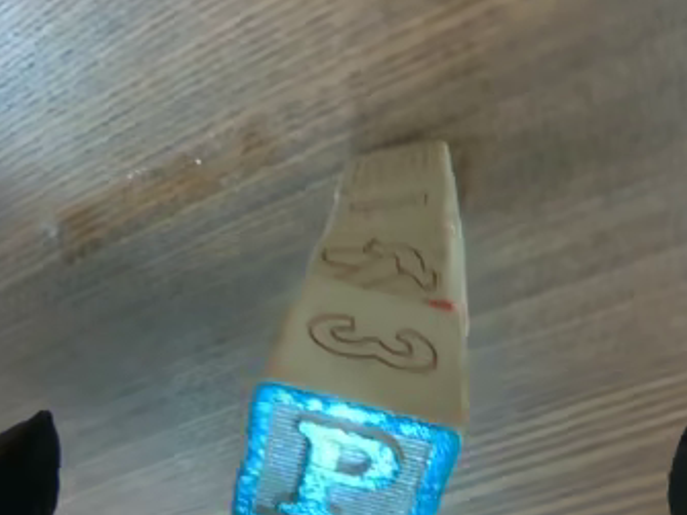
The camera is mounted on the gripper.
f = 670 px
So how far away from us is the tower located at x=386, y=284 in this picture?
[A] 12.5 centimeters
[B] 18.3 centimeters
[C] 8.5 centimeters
[A]

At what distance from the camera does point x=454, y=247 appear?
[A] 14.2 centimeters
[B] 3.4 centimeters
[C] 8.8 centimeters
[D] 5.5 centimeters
[A]

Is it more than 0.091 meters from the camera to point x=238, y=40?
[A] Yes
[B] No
[A]

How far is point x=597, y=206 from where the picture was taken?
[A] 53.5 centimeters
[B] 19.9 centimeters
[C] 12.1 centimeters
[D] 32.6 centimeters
[B]

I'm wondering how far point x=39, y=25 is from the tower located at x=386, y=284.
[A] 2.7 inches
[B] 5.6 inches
[B]

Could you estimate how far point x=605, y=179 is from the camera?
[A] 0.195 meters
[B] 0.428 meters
[A]

